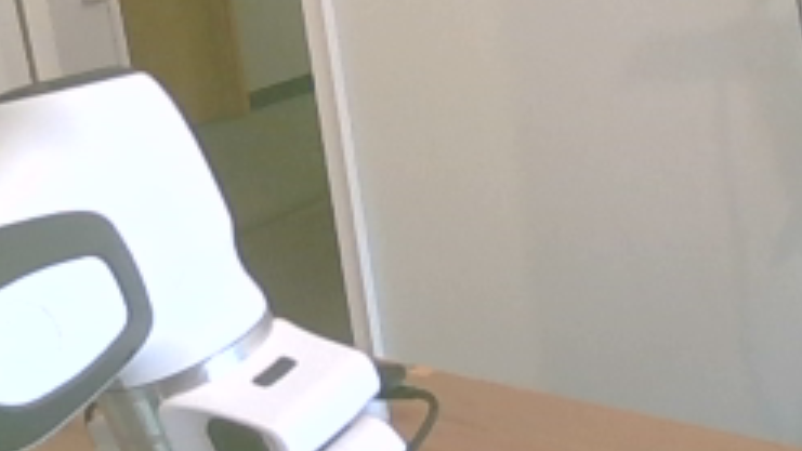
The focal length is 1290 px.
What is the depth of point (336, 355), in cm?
56.4
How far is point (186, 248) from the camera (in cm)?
54.2
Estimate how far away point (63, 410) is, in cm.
49.1
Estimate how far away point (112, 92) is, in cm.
53.1
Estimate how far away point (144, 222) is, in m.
0.531
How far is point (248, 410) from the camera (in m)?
0.536
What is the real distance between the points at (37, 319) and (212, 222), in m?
0.096
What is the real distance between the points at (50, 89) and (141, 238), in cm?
7.1
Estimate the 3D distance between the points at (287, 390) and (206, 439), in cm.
4.1
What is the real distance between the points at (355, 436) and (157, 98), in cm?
16.6
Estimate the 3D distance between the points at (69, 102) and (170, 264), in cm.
7.8
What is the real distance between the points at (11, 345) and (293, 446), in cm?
11.9
